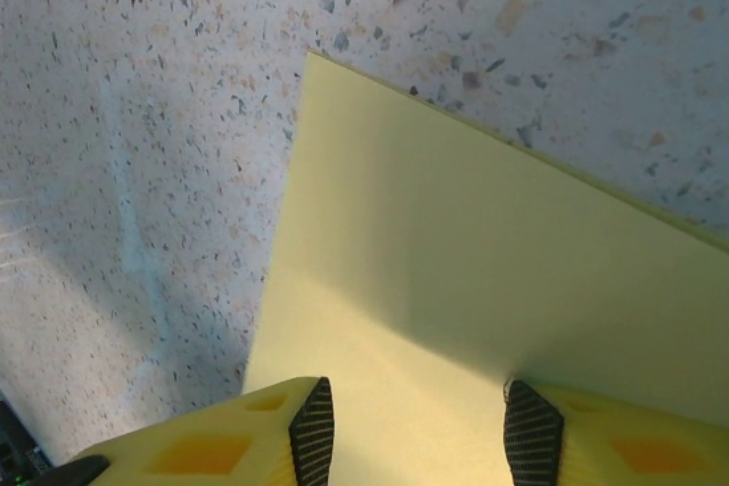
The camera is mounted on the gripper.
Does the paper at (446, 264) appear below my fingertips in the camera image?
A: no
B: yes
A
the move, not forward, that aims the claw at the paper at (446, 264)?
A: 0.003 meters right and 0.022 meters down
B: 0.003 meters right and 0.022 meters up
B
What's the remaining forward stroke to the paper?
0.011 meters
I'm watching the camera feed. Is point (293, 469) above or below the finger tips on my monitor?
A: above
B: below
B
